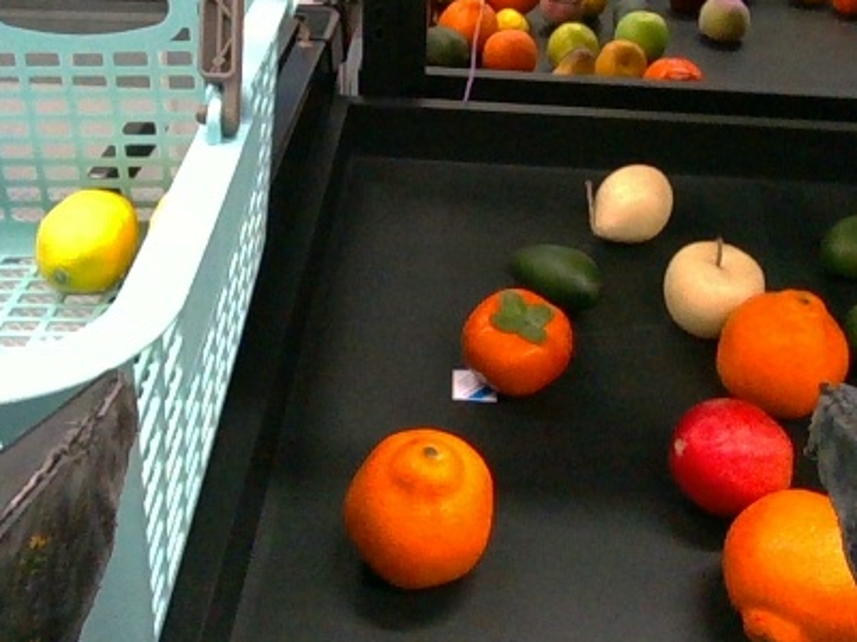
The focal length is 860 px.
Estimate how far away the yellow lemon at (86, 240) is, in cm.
52.6
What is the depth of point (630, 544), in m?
0.552
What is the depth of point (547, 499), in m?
0.583
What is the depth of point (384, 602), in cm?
51.4
